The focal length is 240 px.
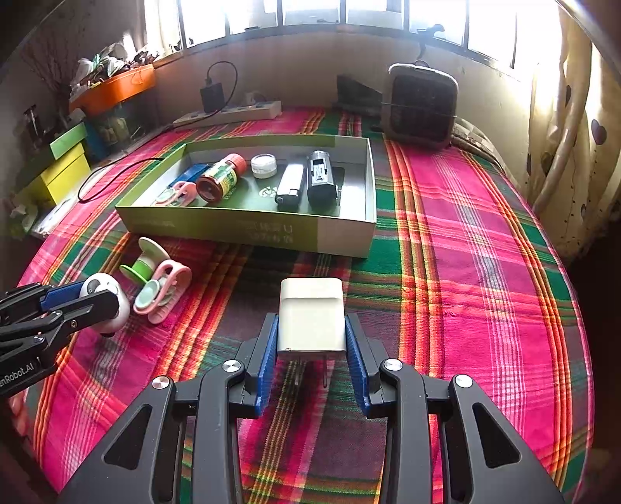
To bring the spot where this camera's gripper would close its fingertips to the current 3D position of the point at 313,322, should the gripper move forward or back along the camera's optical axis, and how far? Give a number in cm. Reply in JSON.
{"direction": "back", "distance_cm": 1.9}

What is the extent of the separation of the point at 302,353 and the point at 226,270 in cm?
9.5

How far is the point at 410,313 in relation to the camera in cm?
14.2

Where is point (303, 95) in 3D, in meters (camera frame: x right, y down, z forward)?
(-0.013, -0.387, 0.466)

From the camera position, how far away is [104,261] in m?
0.182

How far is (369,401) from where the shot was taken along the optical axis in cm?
6.7

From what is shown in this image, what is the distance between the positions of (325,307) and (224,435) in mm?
77

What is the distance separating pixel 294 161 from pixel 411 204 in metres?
0.142

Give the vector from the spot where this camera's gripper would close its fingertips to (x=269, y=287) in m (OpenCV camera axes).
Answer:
(-0.028, -0.018, 0.031)

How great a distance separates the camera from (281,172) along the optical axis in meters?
0.255

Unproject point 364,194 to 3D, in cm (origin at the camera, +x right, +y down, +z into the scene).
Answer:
(5.4, -6.5, 22.5)

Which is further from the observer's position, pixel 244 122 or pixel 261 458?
pixel 244 122

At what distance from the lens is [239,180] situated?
0.249 m

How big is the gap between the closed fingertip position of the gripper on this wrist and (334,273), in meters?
0.048

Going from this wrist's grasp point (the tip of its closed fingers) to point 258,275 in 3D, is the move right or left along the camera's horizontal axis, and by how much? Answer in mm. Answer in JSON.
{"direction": "left", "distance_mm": 37}

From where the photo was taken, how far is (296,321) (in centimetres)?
11.1

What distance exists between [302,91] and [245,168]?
37.1 cm

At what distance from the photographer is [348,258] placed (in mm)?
174

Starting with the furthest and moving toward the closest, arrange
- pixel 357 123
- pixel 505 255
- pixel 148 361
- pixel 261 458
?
1. pixel 357 123
2. pixel 505 255
3. pixel 148 361
4. pixel 261 458

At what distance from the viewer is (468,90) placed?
0.346 m

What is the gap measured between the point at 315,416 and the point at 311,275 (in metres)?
0.092

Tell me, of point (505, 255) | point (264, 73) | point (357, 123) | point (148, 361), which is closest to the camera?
point (148, 361)

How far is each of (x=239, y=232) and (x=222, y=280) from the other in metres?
0.039

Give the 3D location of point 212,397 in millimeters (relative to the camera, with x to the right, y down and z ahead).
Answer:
(-31, 43, 62)

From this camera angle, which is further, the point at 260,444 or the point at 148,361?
the point at 148,361

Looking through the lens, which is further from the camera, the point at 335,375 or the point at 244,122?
the point at 244,122

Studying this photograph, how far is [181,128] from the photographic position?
1.463ft
